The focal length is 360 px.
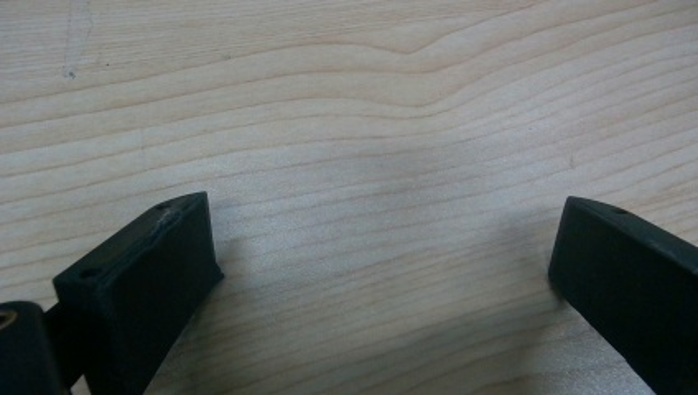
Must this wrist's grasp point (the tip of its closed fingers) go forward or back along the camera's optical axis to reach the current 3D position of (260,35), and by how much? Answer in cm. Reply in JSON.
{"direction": "forward", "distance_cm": 2.1}

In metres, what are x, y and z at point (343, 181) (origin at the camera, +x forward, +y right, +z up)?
(0.109, -0.002, 0.005)

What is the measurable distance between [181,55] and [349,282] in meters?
0.103

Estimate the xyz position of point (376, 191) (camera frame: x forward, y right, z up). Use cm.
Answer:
(10.7, 0.8, 0.2)

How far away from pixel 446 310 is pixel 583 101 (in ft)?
0.290

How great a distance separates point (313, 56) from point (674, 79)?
12.9 centimetres

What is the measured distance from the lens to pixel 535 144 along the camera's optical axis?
11.5 cm

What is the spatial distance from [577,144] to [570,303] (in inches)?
2.11

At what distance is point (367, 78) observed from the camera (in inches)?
4.96

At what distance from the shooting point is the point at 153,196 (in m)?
0.107

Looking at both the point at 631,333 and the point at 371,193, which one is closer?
the point at 631,333

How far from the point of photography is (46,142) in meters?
0.114

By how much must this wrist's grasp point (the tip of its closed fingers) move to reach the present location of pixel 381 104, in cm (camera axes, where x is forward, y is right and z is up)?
(0.8, 0.1, 3.9)

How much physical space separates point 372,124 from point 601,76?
8.5 cm

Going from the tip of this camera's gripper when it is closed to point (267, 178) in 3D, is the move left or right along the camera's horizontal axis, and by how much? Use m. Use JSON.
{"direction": "left", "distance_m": 0.035}

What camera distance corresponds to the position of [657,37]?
0.135 meters

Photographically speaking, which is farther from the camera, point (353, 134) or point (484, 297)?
point (353, 134)

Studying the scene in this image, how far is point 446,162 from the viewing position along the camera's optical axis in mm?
112

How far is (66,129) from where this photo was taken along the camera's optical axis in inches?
4.60

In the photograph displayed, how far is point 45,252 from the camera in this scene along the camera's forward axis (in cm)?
9.9

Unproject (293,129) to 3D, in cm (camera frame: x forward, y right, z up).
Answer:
(11.7, -1.8, 2.2)

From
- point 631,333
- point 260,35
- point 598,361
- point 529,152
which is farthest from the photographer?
point 260,35

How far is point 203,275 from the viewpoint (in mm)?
82

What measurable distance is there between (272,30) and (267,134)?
0.157 ft

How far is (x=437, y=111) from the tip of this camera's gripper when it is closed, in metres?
0.042

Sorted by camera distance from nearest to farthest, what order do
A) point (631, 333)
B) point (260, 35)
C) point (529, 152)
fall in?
point (631, 333) < point (529, 152) < point (260, 35)

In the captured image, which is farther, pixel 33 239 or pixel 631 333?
pixel 33 239
